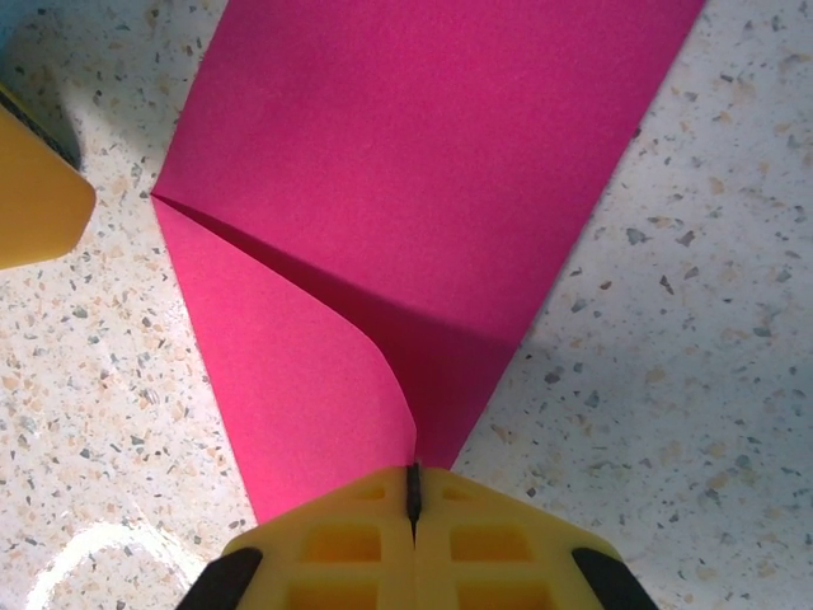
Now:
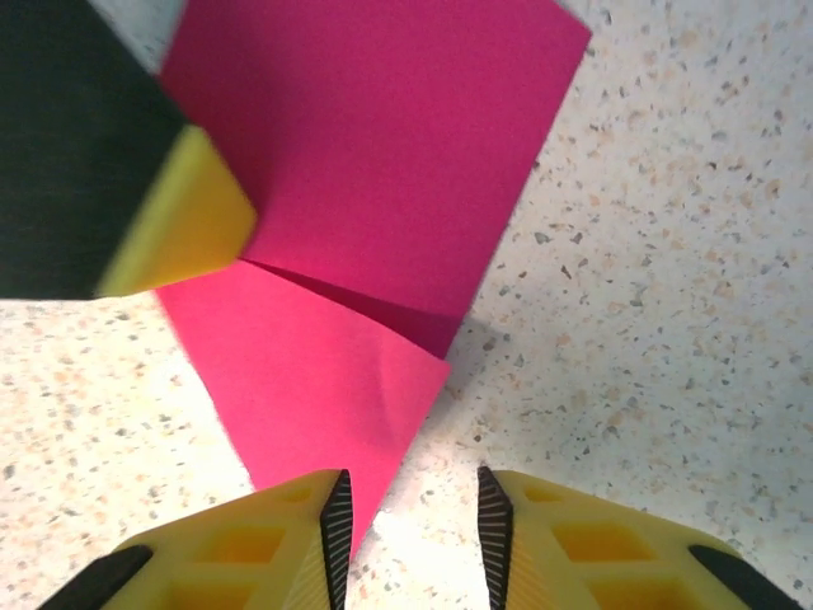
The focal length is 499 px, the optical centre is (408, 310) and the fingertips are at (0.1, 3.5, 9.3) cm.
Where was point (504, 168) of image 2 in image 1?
[592, 139]
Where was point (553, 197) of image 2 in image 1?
[657, 179]
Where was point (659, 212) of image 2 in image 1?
[809, 207]
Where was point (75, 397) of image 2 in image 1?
[29, 408]
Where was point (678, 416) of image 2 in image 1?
[806, 483]
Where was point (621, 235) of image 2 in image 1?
[751, 237]
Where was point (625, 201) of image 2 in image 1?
[762, 189]
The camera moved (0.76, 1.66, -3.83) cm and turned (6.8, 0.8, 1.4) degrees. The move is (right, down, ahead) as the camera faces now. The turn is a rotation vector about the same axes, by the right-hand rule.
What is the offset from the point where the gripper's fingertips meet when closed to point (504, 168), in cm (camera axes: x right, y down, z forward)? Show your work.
In image 1: (592, 139)
Lens distortion: small
With the camera's turn undone = (592, 139) rotated by (-6.8, -0.8, -1.4) degrees = (575, 199)
Shift in x = 575 - 504 = 71 px
Pixels from centre = 575 - 408 = 167 px
Depth = (focal length * move right - pixels from centre * move ahead) / shift = (499 * 0.76 - 167 * (-3.83)) / 71 = (379.24 - (-639.61)) / 71 = 1018.85 / 71 = 14.3 cm
Right of the camera = (x - centre x) * depth / focal length = (504 - 408) * 14.3 / 499 = 2.8 cm
Down from the camera = (y - centre y) * depth / focal length = (168 - 310) * 14.3 / 499 = -4.1 cm
Offset = (right, down, depth) - fingertips = (2.8, -4.1, 14.3) - (0.1, 3.5, 9.3) = (2.7, -7.6, 5.0) cm
Between the fingers? no
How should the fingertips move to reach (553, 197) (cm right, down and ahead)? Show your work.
In image 1: (657, 179)
Lens distortion: small
With the camera's turn undone = (657, 179) rotated by (-6.8, -0.8, -1.4) degrees = (640, 236)
Shift in x = 640 - 553 = 87 px
Pixels from centre = 640 - 408 = 232 px
Depth = (focal length * move right - pixels from centre * move ahead) / shift = (499 * 0.76 - 232 * (-3.83)) / 87 = (379.24 - (-888.56)) / 87 = 1267.8 / 87 = 14.6 cm
Right of the camera = (x - centre x) * depth / focal length = (553 - 408) * 14.6 / 499 = 4.2 cm
Down from the camera = (y - centre y) * depth / focal length = (197 - 310) * 14.6 / 499 = -3.3 cm
Offset = (right, down, depth) - fingertips = (4.2, -3.3, 14.6) - (0.1, 3.5, 9.3) = (4.1, -6.8, 5.3) cm
Between the fingers? no
